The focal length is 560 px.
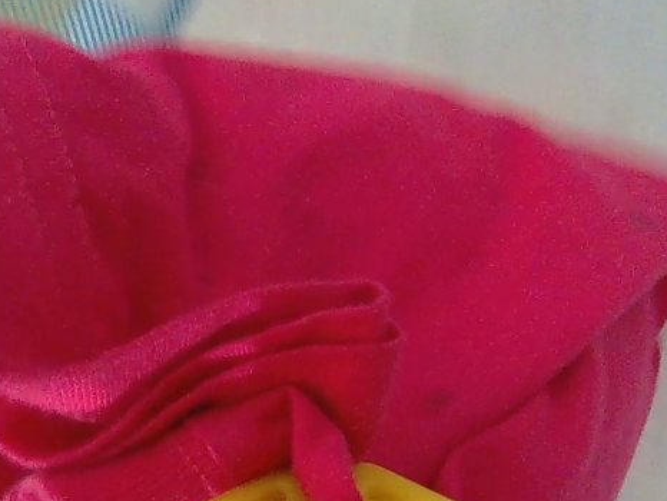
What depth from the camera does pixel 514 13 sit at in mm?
365

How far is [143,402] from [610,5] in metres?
0.348

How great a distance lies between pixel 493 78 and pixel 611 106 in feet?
0.251

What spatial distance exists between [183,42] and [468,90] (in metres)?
0.350

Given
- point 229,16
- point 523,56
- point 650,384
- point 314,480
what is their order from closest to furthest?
1. point 314,480
2. point 650,384
3. point 523,56
4. point 229,16

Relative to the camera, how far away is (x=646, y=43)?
0.309 metres

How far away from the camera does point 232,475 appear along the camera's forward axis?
0.084 meters

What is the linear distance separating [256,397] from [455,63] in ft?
1.109

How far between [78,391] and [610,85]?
0.318 meters

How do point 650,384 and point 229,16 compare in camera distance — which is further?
point 229,16

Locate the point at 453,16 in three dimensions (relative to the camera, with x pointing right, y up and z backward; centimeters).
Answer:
(8.1, 15.9, -39.3)

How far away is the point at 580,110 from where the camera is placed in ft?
1.045

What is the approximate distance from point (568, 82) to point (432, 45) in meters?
0.105

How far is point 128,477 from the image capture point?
0.280ft

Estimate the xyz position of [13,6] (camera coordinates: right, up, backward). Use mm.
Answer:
(-318, 242, -563)

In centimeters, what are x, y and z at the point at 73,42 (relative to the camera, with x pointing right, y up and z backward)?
(-28.0, 22.4, -61.1)

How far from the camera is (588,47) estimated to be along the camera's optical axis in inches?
12.91

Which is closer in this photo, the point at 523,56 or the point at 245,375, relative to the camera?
the point at 245,375

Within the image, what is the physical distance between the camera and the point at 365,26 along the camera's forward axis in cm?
44.0

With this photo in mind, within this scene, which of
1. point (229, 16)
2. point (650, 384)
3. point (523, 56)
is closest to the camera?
point (650, 384)

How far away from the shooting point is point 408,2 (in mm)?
422

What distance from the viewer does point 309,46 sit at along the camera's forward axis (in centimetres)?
47.1
